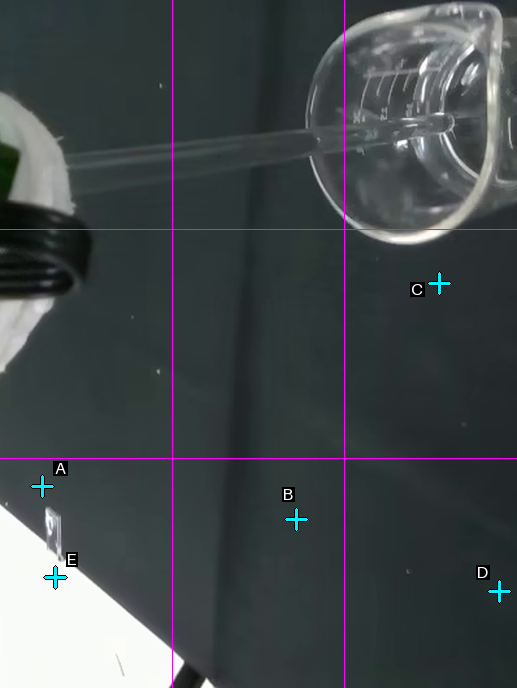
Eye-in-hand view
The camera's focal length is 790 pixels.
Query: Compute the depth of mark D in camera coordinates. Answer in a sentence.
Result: The camera is 38.1 cm from mark D.
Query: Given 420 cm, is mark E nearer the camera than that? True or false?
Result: True.
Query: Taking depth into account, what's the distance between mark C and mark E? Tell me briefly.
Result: Looks like 227.1 cm.
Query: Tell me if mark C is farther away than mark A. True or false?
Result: False.
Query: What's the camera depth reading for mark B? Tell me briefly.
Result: About 46.3 cm.
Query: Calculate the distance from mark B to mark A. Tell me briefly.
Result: Around 28.2 cm, point to point.
